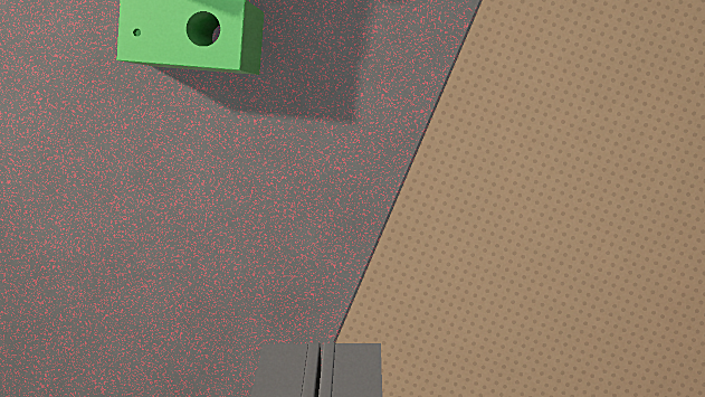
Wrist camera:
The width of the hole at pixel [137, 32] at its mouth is 0.6 cm.
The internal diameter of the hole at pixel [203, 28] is 2.4 cm.
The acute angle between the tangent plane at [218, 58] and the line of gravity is 90 deg.
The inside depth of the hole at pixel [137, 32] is 0.4 cm.
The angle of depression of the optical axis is 80 deg.
